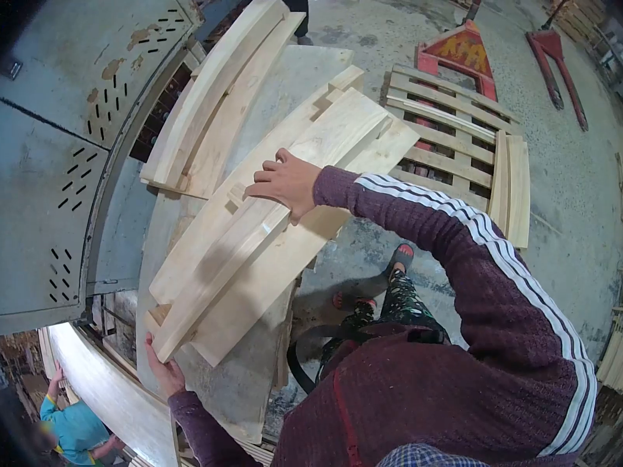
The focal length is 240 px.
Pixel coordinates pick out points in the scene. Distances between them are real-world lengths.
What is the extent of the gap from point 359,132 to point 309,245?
0.27 m

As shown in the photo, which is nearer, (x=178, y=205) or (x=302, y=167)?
(x=302, y=167)

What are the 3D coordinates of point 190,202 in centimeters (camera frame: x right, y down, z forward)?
(-33.3, -8.6, 59.5)

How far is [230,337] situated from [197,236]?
10.48 inches

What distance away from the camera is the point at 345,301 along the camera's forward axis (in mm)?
1262

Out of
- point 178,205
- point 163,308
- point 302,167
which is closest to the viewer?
point 302,167

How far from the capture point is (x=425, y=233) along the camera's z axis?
278 millimetres

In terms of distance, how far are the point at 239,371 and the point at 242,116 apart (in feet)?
2.25

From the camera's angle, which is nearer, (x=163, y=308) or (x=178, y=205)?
(x=163, y=308)

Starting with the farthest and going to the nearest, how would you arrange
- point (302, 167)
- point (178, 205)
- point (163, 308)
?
point (178, 205), point (163, 308), point (302, 167)

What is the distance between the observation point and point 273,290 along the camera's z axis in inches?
20.74

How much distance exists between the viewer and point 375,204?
0.32m

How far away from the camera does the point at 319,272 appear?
133.6 cm

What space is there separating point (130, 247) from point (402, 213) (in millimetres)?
892

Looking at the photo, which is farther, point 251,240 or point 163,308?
point 163,308

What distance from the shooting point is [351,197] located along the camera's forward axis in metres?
0.33

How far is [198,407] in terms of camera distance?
0.35 metres

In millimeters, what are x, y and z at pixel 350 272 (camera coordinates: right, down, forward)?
(220, 219, 1322)

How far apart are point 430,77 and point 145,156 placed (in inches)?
67.87

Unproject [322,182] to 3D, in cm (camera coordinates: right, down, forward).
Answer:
(1.6, -7.7, 35.7)

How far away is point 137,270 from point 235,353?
0.56 m

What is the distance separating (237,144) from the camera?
60.2cm

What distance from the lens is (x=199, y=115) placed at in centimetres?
49.0
